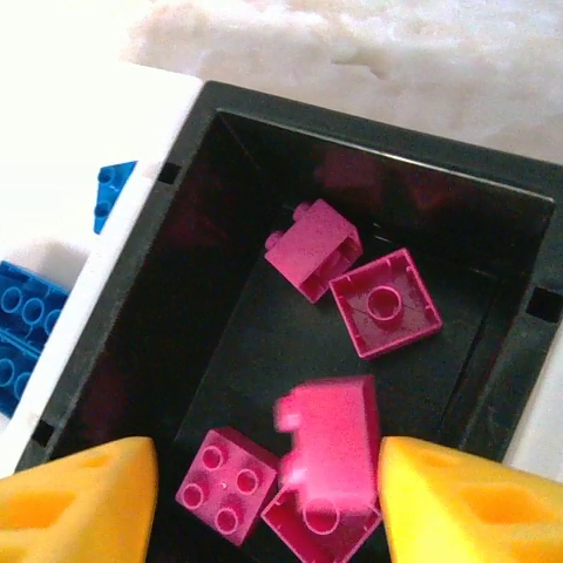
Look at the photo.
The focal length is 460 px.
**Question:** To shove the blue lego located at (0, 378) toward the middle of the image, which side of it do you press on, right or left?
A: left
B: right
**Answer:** A

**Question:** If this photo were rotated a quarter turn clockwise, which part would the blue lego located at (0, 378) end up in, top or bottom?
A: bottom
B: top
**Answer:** B

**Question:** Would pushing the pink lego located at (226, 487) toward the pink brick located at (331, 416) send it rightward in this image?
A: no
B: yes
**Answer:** B

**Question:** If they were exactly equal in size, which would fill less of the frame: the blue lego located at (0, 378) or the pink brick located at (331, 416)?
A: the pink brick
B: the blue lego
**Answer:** B

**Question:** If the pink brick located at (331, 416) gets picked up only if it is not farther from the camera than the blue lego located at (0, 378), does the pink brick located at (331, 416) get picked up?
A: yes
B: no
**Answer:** A

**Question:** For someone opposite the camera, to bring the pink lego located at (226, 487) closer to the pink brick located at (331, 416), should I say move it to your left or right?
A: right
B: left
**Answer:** B

